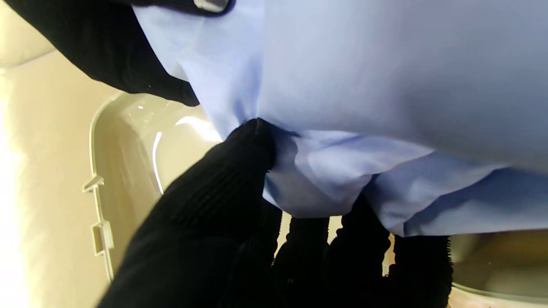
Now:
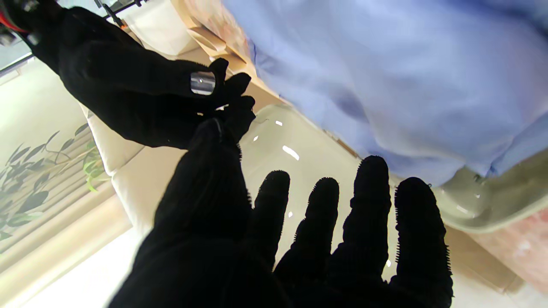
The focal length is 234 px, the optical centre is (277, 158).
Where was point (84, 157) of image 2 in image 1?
out of view
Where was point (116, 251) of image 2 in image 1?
out of view
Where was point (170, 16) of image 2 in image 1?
out of view
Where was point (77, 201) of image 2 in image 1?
out of view
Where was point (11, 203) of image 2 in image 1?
out of view
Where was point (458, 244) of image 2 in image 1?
hidden
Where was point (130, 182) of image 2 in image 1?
[23, 90]
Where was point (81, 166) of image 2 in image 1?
out of view
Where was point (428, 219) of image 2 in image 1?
on the gripper
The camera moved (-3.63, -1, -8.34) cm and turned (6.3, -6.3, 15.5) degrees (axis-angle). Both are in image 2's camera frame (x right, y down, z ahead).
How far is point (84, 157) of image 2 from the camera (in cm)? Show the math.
Same point in image 1: out of view, so can't triangulate
Estimated depth ~ 45.4 cm
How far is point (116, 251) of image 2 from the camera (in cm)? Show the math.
Same point in image 1: out of view, so can't triangulate
Estimated depth ~ 36.5 cm
